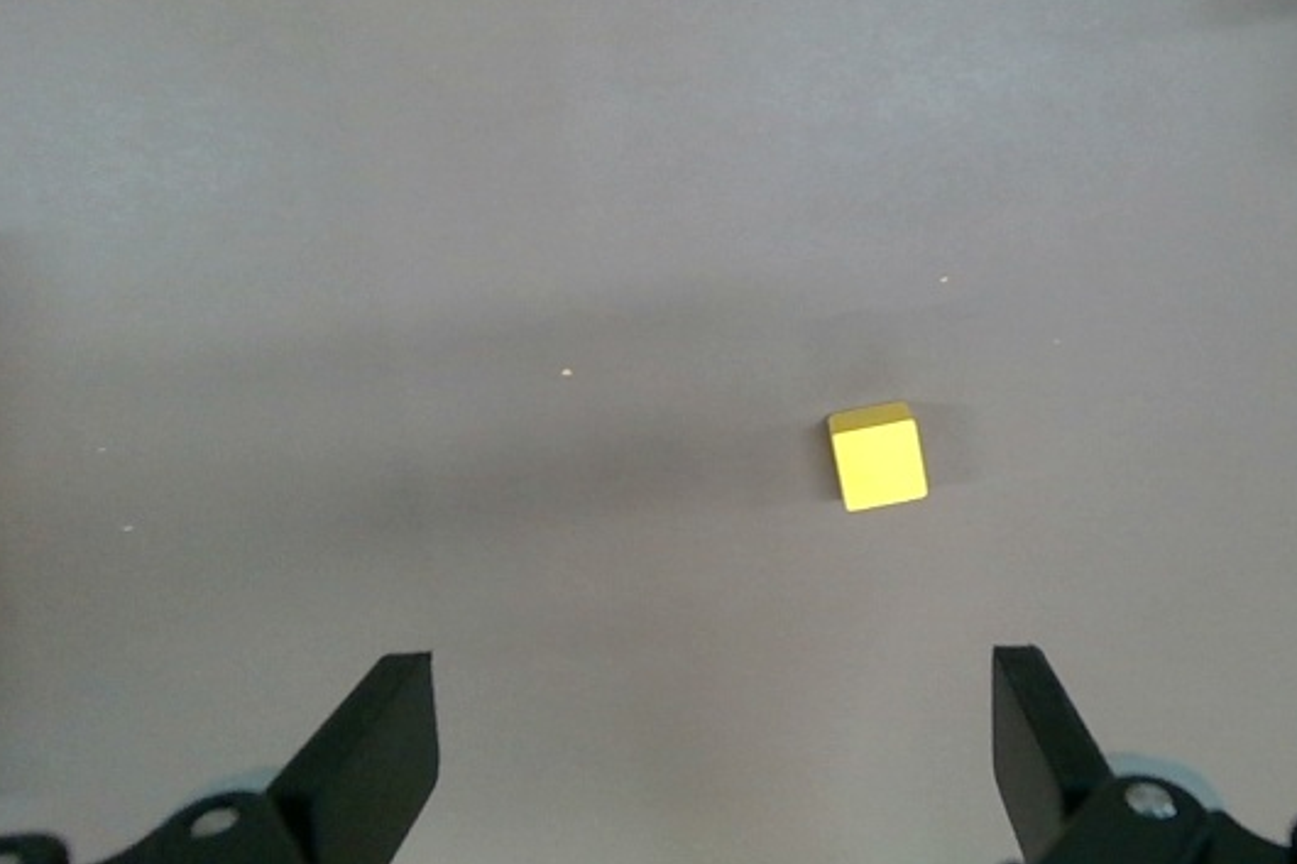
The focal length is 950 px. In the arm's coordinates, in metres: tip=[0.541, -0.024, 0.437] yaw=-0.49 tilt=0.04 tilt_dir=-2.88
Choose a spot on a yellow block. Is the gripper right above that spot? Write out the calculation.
Yellow block: pixel (877, 441)
Spot straight below the gripper: (774, 315)
Error right in the picture ~ 0.062 m
Error up in the picture ~ -0.069 m
Picture right, in the arm's axes = (cos(yaw), sin(yaw)) = (cos(-0.49), sin(-0.49)) = (0.882, -0.471)
Picture up, in the arm's axes = (-sin(yaw), cos(yaw)) = (0.471, 0.882)
Move = error right * picture right + error up * picture up = 0.062 * (0.882, -0.471) + (-0.069) * (0.471, 0.882) = (0.022, -0.090) m
New position = tip + move = (0.541, -0.024) + (0.022, -0.090) = (0.563, -0.114) m
Length of the move = sqrt(0.022**2 + (-0.090)**2) = 0.093 m
Lined up (within 0.02 m)? 0.093 >= 0.02, so no
